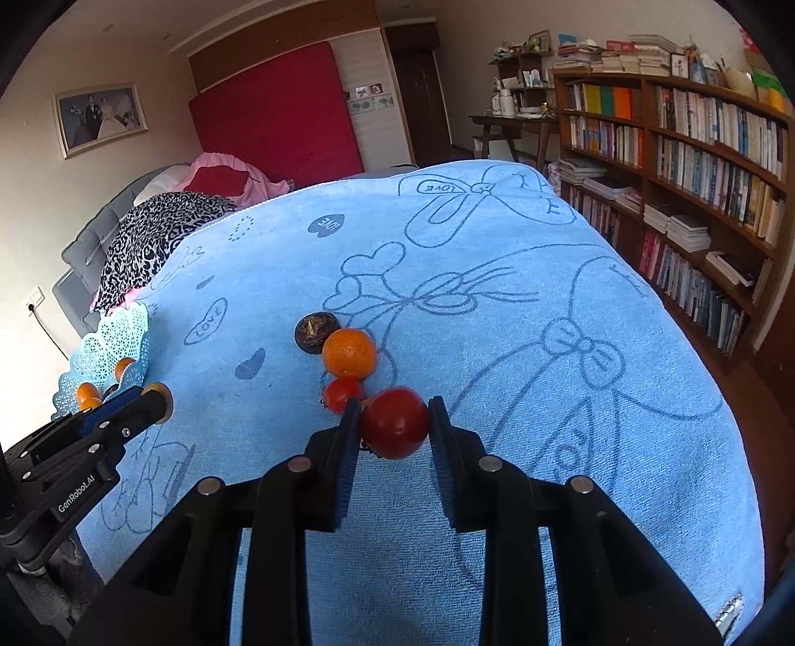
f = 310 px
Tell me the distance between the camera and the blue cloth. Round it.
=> 0.26 metres or so.
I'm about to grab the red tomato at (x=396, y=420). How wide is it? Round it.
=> I'd put it at 0.03 metres.
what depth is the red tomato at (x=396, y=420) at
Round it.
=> Around 0.11 metres.
